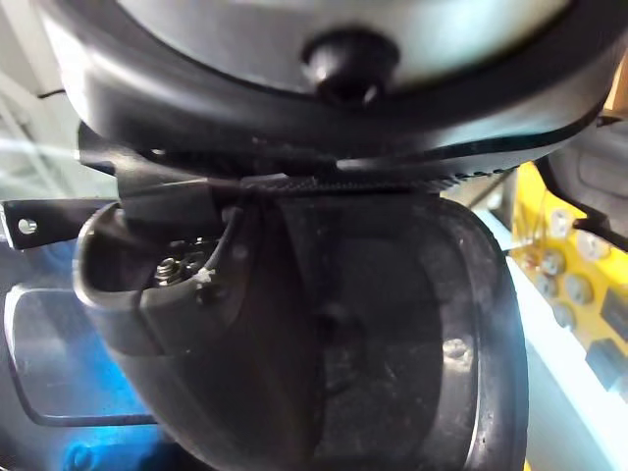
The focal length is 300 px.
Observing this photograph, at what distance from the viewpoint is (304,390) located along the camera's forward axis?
0.088 m

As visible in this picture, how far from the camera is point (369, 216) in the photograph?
0.314 ft

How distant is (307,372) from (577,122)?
0.093 meters

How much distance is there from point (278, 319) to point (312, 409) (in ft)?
0.113

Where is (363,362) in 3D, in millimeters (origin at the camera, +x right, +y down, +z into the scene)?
(14, 40, 97)

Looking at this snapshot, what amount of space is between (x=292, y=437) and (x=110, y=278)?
0.064 meters

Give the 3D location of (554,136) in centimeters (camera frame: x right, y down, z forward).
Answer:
(5.3, -2.3, 6.6)

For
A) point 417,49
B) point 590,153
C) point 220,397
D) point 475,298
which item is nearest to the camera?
point 417,49

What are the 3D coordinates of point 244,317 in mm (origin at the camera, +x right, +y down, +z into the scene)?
(-17, 17, 66)

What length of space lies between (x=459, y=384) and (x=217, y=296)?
0.264 ft

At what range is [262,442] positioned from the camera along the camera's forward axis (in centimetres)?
7.8

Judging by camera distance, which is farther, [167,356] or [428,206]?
[428,206]

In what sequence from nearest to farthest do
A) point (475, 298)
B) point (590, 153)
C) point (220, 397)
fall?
point (220, 397) → point (475, 298) → point (590, 153)

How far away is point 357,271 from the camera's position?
99 millimetres

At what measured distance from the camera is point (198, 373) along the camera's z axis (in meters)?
0.064

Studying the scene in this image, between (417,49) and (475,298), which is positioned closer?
(417,49)

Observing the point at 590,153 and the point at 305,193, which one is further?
the point at 590,153

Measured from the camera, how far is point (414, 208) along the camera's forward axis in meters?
0.095

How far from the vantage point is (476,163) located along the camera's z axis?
2.82 inches

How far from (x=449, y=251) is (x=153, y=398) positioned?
0.298 feet

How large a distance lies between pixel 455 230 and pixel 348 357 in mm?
54

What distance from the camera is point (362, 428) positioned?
97 mm

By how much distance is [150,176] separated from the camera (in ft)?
0.229
